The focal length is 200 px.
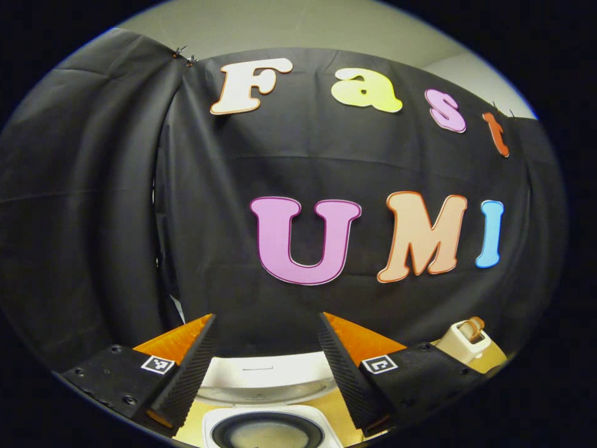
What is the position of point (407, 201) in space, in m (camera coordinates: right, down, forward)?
(0.298, -0.070, 0.483)

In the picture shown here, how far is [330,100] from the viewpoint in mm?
467

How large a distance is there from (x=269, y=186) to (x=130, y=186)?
1.276ft

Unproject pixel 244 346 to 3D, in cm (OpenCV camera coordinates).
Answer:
(-16.9, 47.8, 54.4)

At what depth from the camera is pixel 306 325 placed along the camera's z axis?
0.555 metres

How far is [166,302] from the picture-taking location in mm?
480

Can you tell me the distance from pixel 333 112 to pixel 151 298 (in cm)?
80.1

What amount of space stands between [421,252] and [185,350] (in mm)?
608

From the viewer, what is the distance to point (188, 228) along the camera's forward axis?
0.503 metres

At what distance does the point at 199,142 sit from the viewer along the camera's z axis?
50.4 cm

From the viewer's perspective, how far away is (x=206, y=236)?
0.521 m

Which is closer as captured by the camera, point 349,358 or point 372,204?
point 349,358

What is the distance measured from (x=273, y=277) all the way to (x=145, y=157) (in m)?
0.548

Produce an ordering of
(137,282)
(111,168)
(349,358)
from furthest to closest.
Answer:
(137,282)
(111,168)
(349,358)

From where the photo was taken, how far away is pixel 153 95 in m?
0.368

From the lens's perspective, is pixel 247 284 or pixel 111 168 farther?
pixel 247 284

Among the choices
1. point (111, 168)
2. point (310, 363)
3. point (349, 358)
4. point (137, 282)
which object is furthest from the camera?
point (310, 363)

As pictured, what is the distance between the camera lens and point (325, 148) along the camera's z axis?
490 mm

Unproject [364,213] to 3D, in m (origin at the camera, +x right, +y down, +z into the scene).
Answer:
(0.176, -0.033, 0.504)

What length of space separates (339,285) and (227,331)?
0.404 m

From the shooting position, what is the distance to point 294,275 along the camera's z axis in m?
0.545

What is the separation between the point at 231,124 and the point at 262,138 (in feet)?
0.404
